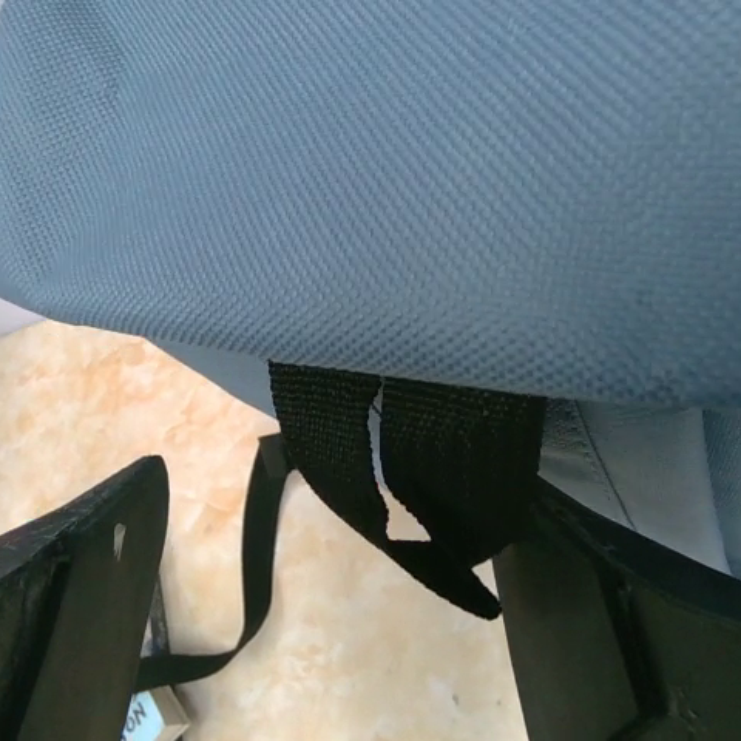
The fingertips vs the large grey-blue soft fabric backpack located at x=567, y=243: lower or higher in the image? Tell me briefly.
The fingertips are lower in the image.

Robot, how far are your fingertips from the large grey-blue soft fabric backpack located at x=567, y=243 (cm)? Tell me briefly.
Around 9 cm, I'd say.

